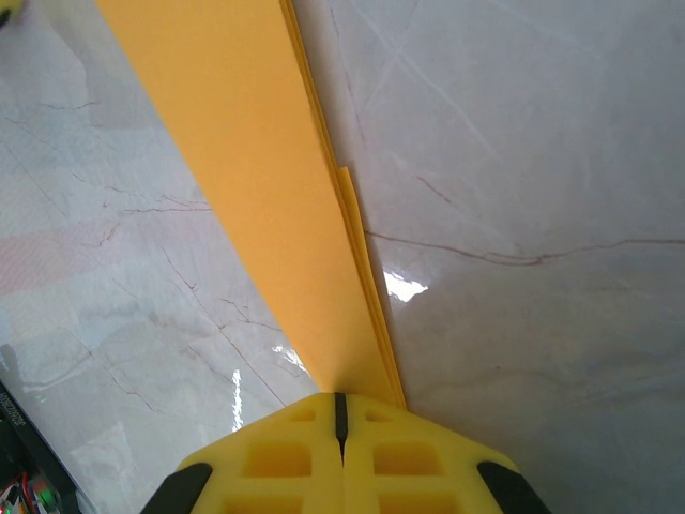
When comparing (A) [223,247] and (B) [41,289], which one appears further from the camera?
(B) [41,289]

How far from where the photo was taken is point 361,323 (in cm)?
8.1

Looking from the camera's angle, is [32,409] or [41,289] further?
[32,409]

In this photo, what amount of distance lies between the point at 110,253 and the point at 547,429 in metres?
0.144

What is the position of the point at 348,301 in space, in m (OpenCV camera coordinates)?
(0.002, 0.008, 0.081)

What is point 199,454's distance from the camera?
0.218ft

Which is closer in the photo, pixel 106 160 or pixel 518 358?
pixel 518 358

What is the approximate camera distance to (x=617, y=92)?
49 mm

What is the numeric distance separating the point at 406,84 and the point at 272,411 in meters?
0.089

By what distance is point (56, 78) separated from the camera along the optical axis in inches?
5.38

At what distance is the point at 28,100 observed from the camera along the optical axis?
156 mm

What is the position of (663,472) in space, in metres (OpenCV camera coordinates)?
(0.045, 0.030, 0.058)

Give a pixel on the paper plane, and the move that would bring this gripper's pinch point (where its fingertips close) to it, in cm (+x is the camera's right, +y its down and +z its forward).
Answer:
(269, 193), offset (-1.5, -4.8, -0.7)

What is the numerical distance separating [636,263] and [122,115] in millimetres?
126

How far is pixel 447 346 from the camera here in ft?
0.242

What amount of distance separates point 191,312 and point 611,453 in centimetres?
10.7

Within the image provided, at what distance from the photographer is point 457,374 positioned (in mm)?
74

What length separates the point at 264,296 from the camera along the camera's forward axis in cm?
9.7
